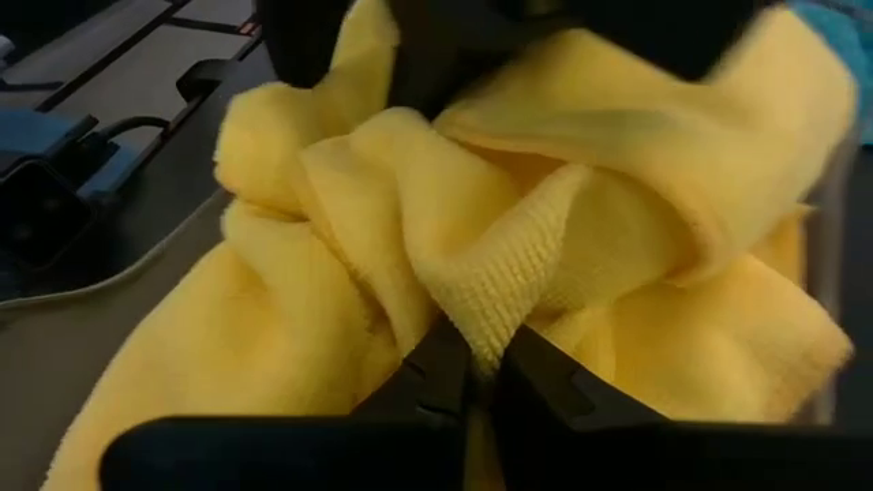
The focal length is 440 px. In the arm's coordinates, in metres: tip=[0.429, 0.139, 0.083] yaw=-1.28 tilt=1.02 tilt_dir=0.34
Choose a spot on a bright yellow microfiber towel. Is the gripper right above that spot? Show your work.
Bright yellow microfiber towel: at (565, 212)
Where the gripper would land: (481, 322)
Offset right in the image ~ 0.019 m
Offset up in the image ~ 0.012 m
Image right, in the arm's axes = (cos(yaw), sin(yaw)) = (cos(-1.28), sin(-1.28)) = (0.287, -0.958)
Image up, in the arm's axes = (-sin(yaw), cos(yaw)) = (0.958, 0.287)
Move = offset right * image right + offset up * image up = 0.019 * (0.287, -0.958) + 0.012 * (0.958, 0.287) = (0.017, -0.015) m
Target = tip + move = (0.429, 0.139) + (0.017, -0.015) = (0.446, 0.124) m
Length of the move = sqrt(0.017**2 + (-0.015)**2) = 0.023 m
Lined up (within 0.02 m)? 0.023 >= 0.02, so no
